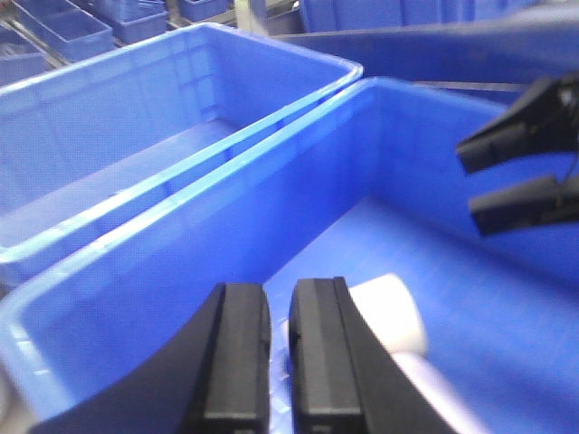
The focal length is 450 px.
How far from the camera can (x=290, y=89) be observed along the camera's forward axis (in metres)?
0.614

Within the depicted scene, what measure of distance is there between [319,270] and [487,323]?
16.4 cm

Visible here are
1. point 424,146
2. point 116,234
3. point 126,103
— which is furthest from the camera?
point 126,103

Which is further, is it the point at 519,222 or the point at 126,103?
the point at 126,103

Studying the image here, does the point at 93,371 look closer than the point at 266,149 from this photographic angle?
Yes

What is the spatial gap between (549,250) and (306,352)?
438mm

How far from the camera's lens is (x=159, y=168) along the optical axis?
0.660 m

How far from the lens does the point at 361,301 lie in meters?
0.358

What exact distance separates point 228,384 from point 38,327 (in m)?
0.253

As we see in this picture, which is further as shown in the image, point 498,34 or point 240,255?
point 498,34

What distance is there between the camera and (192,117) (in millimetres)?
742

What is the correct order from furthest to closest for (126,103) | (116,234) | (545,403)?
(126,103), (545,403), (116,234)

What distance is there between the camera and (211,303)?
0.102m

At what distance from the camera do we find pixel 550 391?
358mm

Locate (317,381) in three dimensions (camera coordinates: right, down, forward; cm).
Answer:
(0.6, 3.1, 7.6)

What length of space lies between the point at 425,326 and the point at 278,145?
0.704 feet

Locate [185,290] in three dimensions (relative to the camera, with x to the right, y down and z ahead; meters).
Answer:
(-0.081, 0.082, 0.383)

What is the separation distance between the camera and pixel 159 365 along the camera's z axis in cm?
7.8

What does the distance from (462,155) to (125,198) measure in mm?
253

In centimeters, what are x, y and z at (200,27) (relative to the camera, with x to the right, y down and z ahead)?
(-11.9, -24.9, 66.8)

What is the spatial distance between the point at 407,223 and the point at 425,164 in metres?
0.077

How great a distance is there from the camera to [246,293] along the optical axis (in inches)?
4.16

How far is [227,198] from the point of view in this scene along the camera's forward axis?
1.241 feet
